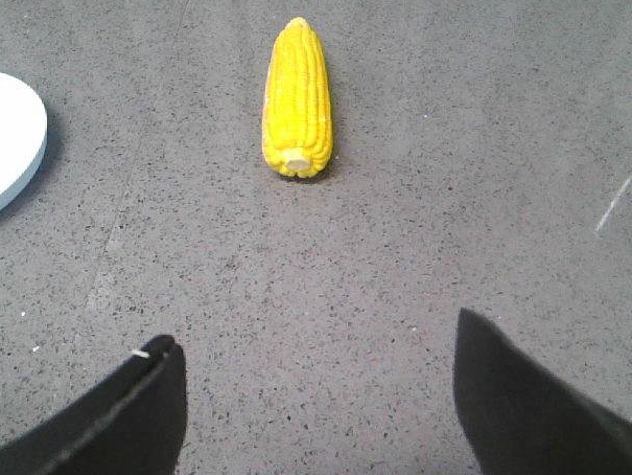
Give me the range from the camera to the surface at [141, 396]. I need it in cm. Just the number.
Answer: 9.1
depth from camera for the surface at [572, 321]
I need it in cm. Just the number.
Answer: 31.5
The surface at [572, 321] is how far from the surface at [383, 62]? I need it in cm. Just the number.
Answer: 27.8
The surface at [532, 401] closer than the surface at [383, 62]?
Answer: Yep
Estimate how far from the lens the surface at [398, 183] is. I need it in cm. Just the number.
Answer: 38.0
Checking: how far is the surface at [532, 401] from the surface at [564, 50]? I need it in cm. Just the number.
Answer: 49.1
